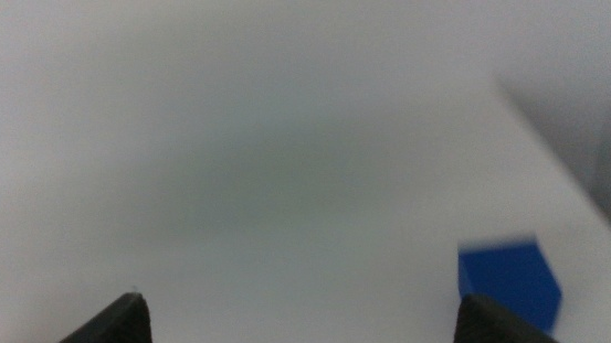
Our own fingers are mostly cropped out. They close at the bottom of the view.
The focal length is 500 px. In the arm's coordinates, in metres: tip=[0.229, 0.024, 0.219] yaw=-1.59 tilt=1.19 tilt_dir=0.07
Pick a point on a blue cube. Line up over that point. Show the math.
Blue cube: pixel (504, 270)
Spot straight below the gripper: below the image
Error right in the image ≈ 0.099 m
Error up in the image ≈ 0.131 m
Image right, in the arm's axes = (cos(yaw), sin(yaw)) = (cos(-1.59), sin(-1.59)) = (-0.019, -1.000)
Image up, in the arm's axes = (-sin(yaw), cos(yaw)) = (1.000, -0.019)
Move = error right · image right + error up · image up = 0.099 · (-0.019, -1.000) + 0.131 · (1.000, -0.019) = (0.129, -0.101) m
Target = tip + move = (0.229, 0.024) + (0.129, -0.101) = (0.358, -0.077) m
Length of the move = √(0.129² + (-0.101)²) = 0.164 m
Lined up before the move (within 0.02 m)? 0.164 ≥ 0.02, so no
